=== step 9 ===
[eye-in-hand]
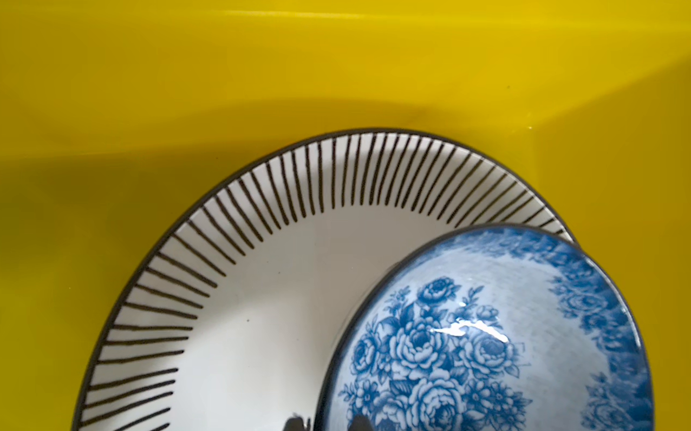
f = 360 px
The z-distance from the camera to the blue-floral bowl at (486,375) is 14.8 cm.
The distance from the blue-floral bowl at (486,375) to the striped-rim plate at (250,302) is 9.8 cm.
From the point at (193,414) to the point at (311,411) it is 4.7 cm.
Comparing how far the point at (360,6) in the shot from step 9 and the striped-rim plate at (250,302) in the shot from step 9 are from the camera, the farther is the striped-rim plate at (250,302) in the shot from step 9.
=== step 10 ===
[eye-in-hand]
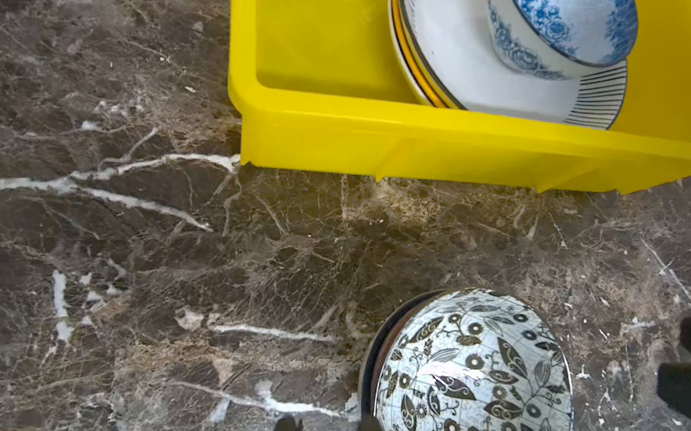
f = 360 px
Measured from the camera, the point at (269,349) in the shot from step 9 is 14.4 cm away.
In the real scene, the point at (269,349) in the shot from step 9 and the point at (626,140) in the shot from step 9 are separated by 18.6 cm, point to point.
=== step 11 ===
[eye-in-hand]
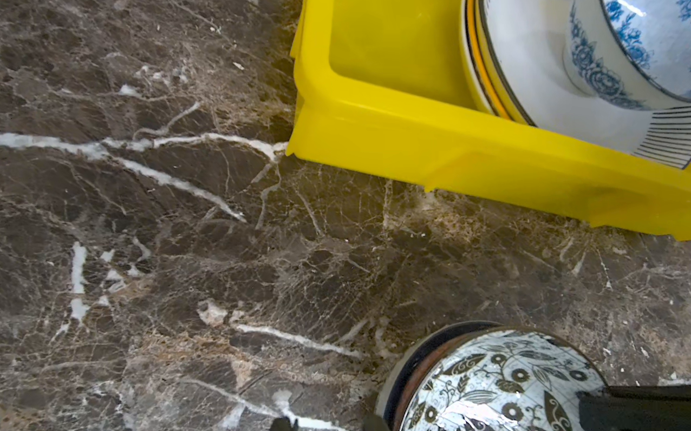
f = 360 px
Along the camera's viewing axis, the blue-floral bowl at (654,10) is 29.4 cm out.
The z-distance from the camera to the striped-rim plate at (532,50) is 28.6 cm.
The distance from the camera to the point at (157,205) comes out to 20.9 cm.
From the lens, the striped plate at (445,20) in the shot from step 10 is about 31.3 cm away.
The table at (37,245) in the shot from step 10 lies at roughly 20.6 cm from the camera.
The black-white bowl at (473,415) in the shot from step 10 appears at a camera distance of 23.4 cm.
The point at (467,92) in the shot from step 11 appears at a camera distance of 29.3 cm.
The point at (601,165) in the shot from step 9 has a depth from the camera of 19.1 cm.
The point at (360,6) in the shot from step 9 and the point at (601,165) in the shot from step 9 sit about 16.0 cm from each other.
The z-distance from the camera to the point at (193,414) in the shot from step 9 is 12.7 cm.
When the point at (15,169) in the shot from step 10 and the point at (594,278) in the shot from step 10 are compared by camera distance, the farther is the point at (594,278) in the shot from step 10.
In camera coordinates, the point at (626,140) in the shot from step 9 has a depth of 18.0 cm.
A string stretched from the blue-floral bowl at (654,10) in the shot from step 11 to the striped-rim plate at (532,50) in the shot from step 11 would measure 9.8 cm.
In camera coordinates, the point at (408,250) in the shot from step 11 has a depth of 25.8 cm.
